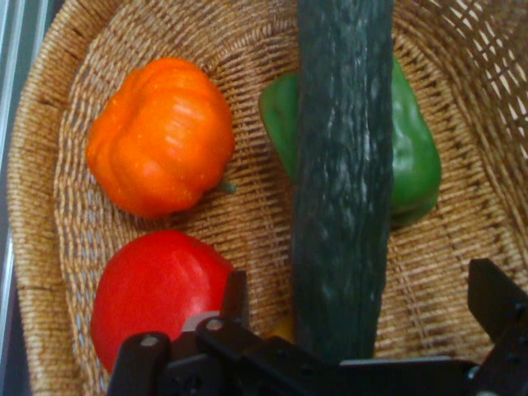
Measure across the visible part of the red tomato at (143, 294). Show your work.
Real size: about 6.2 cm
Edges: (91, 322), (221, 255)
Size in the image = sqrt((221 - 91)^2 + (322 - 255)^2) = 146 px
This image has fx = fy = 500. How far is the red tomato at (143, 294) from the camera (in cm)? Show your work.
Distance from the camera = focal length * real size / size in the image = 500 * 6.2 / 146 = 21.2 cm
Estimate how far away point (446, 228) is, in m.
0.241
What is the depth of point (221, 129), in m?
0.236
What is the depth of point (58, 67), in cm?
25.8
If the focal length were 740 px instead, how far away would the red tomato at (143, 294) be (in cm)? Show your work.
Distance from the camera = focal length * real size / size in the image = 740 * 6.2 / 146 = 31.4 cm
